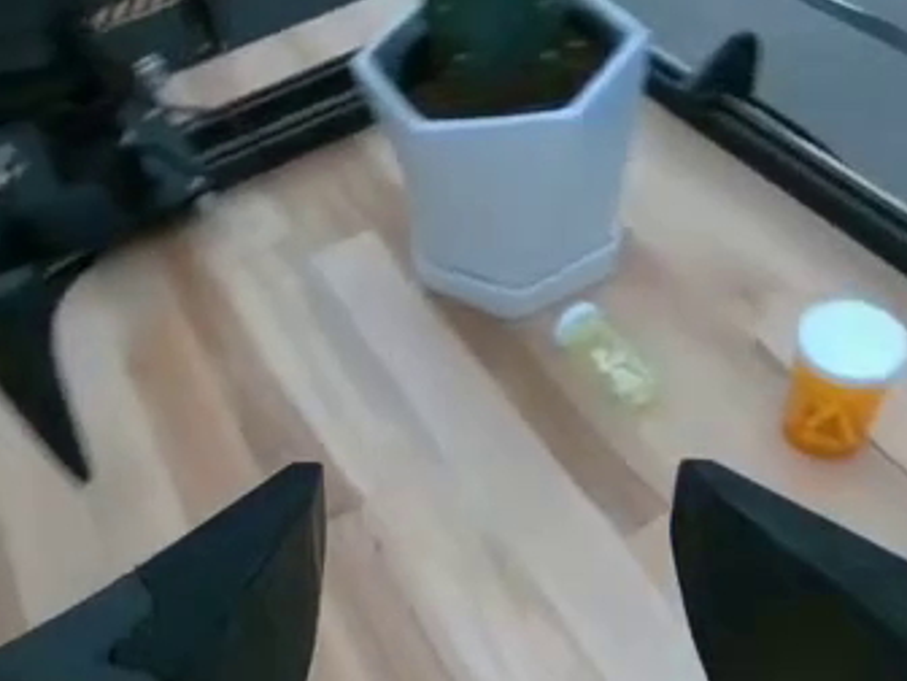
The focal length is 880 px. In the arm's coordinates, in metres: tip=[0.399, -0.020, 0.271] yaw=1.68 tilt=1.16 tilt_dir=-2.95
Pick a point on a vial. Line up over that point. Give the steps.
Vial: pixel (608, 358)
Where the gripper would land: below the picture
Error right in the picture ≈ 0.044 m
Error up in the picture ≈ 0.269 m
Picture right, in the arm's axes = (cos(yaw), sin(yaw)) = (cos(1.68), sin(1.68)) = (-0.109, 0.994)
Picture up, in the arm's axes = (-sin(yaw), cos(yaw)) = (-0.994, -0.109)
Move = error right × picture right + error up × picture up = 0.044 × (-0.109, 0.994) + 0.269 × (-0.994, -0.109) = (-0.272, 0.014) m
Goal = tip + move = (0.399, -0.020) + (-0.272, 0.014) = (0.127, -0.006) m
Length of the move = √((-0.272)² + 0.014²) = 0.272 m
Lined up to begin with (within 0.02 m)? 0.272 ≥ 0.02, so no
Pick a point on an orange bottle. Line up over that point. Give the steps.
Orange bottle: pixel (843, 379)
Where the gripper would land: below the picture
Error right in the picture ≈ 0.133 m
Error up in the picture ≈ 0.191 m
Picture right, in the arm's axes = (cos(yaw), sin(yaw)) = (cos(1.68), sin(1.68)) = (-0.109, 0.994)
Picture up, in the arm's axes = (-sin(yaw), cos(yaw)) = (-0.994, -0.109)
Move = error right × picture right + error up × picture up = 0.133 × (-0.109, 0.994) + 0.191 × (-0.994, -0.109) = (-0.204, 0.111) m
Goal = tip + move = (0.399, -0.020) + (-0.204, 0.111) = (0.195, 0.091) m
Length of the move = √((-0.204)² + 0.111²) = 0.232 m
Lined up to begin with (within 0.02 m)? 0.232 ≥ 0.02, so no
